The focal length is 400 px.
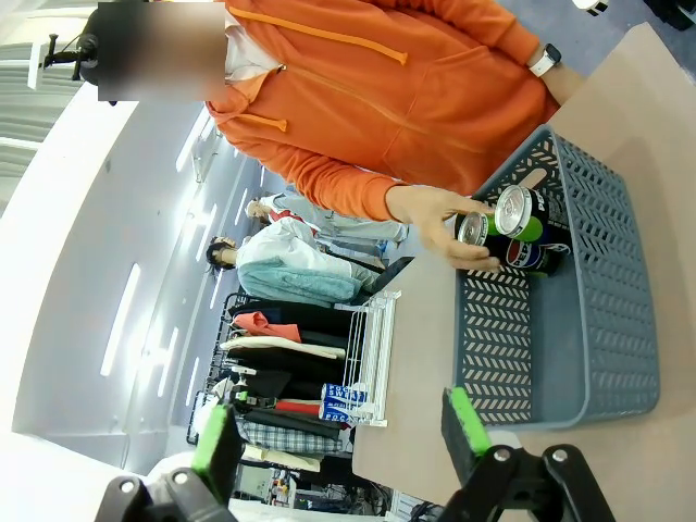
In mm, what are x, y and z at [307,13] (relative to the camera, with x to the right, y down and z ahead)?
(-52, -389, 505)

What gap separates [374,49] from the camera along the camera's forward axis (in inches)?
20.95

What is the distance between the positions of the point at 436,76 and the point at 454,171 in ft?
0.595

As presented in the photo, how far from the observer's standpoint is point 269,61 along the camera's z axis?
1.825 feet

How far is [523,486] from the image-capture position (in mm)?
85

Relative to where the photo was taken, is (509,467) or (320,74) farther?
(320,74)

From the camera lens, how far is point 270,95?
1.948 feet

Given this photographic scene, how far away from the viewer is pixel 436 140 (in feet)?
2.042

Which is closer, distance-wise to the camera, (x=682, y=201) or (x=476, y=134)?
(x=682, y=201)

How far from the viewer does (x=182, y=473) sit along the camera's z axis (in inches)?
3.52

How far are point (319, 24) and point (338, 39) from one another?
39mm

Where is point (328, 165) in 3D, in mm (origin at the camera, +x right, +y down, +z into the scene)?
(-23, -187, 672)

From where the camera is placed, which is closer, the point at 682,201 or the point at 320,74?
the point at 682,201

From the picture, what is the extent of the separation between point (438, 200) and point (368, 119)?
0.205 meters

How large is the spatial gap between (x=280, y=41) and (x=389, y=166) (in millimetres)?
284

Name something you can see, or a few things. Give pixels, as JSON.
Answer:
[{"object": "basket", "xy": [495, 348]}]

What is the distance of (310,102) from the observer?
0.595 meters

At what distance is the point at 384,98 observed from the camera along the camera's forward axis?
1.898 feet
